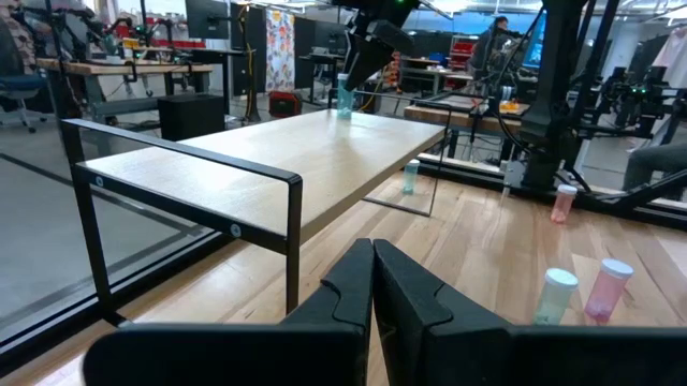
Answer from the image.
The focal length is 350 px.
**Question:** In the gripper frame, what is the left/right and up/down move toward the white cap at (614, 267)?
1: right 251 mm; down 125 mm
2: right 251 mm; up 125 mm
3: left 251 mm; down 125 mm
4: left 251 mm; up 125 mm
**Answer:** 1

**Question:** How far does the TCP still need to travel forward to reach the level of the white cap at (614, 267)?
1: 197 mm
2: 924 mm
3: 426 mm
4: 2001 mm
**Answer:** 1

